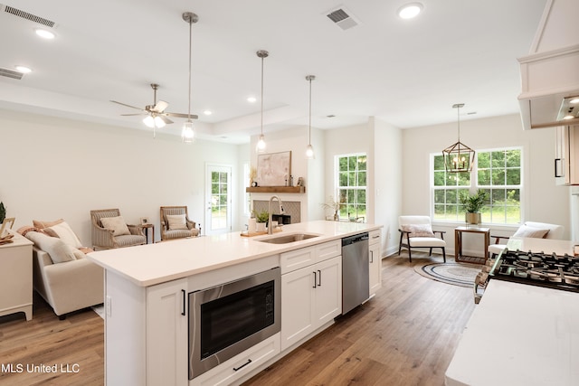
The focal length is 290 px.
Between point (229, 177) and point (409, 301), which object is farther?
point (229, 177)

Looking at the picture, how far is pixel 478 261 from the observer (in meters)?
5.33

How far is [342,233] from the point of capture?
3096mm

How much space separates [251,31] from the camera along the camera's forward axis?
8.73ft

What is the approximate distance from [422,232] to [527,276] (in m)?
4.34

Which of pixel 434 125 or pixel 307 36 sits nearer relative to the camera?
pixel 307 36

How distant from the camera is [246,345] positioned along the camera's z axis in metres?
2.03

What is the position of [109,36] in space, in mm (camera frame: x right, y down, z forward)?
(-1698, -1472, 2750)

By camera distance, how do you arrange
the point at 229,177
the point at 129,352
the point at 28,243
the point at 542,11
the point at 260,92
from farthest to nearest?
the point at 229,177
the point at 260,92
the point at 28,243
the point at 542,11
the point at 129,352

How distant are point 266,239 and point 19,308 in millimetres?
2684

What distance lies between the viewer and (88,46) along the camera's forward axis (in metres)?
3.13

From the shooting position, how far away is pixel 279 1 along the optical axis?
2.23 meters

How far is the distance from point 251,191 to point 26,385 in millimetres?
5332

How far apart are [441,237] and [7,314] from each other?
21.5 ft

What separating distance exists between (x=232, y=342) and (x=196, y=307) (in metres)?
0.41

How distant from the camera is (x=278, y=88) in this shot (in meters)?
4.19

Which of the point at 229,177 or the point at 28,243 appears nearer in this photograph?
the point at 28,243

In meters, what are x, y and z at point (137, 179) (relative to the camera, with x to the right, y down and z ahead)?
(-3.35, -0.30, 6.42)

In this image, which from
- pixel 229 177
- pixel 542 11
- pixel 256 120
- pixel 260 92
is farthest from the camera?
pixel 229 177

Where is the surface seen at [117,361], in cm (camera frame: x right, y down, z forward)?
(-104, 101, 176)

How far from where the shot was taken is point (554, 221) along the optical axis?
5008 millimetres

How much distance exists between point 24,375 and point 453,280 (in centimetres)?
497

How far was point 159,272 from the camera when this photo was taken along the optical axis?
1637 millimetres
